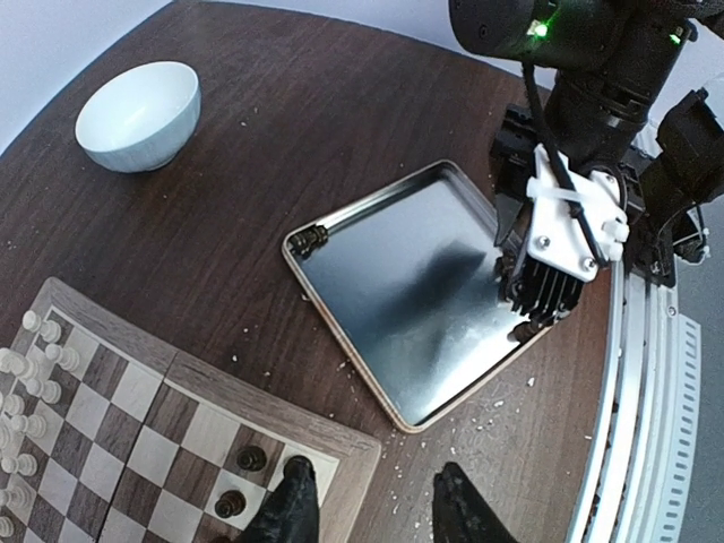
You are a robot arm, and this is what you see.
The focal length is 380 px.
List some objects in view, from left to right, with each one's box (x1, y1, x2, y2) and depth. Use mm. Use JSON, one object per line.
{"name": "wooden chessboard", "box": [0, 278, 380, 543], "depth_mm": 195}
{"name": "white chess piece", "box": [45, 344, 80, 372], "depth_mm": 197}
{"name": "white bowl", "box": [75, 61, 200, 173], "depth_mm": 301}
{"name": "black chess piece", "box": [215, 490, 247, 519], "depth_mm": 177}
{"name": "black chess piece", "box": [236, 446, 267, 472], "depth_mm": 194}
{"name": "silver metal tray", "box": [283, 161, 524, 432], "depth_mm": 287}

